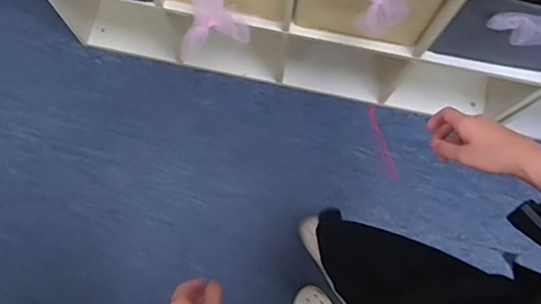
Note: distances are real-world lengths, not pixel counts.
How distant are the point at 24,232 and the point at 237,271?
59.4cm

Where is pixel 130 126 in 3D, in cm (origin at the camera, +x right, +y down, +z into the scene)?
(-40.4, -7.4, 144.5)

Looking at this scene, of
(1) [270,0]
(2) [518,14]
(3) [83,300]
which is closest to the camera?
(2) [518,14]

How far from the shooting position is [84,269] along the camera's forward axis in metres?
1.355

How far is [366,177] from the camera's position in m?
1.431

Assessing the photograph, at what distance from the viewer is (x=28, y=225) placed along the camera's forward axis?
137.5 centimetres

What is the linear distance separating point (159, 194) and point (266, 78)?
448mm

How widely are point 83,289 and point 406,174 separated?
0.931m

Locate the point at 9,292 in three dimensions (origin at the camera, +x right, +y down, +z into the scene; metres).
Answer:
(-0.699, 0.376, 1.329)

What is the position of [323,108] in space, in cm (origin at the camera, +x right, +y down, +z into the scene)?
(15.1, -12.4, 146.6)

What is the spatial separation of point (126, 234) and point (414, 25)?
910mm

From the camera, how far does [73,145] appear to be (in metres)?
1.429

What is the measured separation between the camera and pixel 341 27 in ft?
3.565

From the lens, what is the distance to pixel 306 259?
4.554ft

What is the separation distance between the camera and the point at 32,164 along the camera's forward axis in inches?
55.82

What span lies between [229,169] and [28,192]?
567mm

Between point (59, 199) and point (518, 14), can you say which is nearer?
point (518, 14)

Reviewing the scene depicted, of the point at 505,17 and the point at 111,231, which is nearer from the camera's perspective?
the point at 505,17

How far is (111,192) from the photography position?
1404 mm

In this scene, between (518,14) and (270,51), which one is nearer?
(518,14)

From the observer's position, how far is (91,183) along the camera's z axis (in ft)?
4.617

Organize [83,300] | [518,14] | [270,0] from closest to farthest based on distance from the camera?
[518,14] → [270,0] → [83,300]

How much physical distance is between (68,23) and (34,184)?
46.7 cm
